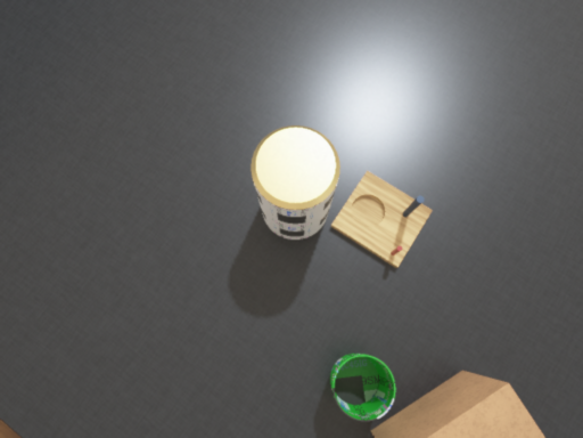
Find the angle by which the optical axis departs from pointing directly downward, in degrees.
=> 14
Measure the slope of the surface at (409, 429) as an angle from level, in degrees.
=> 90
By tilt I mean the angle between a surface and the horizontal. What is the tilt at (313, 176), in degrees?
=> 0
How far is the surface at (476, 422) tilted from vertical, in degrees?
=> 90
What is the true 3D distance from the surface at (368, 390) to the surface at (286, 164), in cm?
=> 21.9
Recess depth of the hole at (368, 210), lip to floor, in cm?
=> 0.6
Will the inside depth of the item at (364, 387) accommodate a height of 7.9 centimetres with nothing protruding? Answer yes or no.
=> No.
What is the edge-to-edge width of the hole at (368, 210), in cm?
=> 3.4
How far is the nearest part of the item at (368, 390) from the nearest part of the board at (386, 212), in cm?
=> 8.8
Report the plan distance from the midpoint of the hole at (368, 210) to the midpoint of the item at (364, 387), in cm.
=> 15.8
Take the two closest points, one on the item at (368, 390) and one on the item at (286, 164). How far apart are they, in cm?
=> 11.3
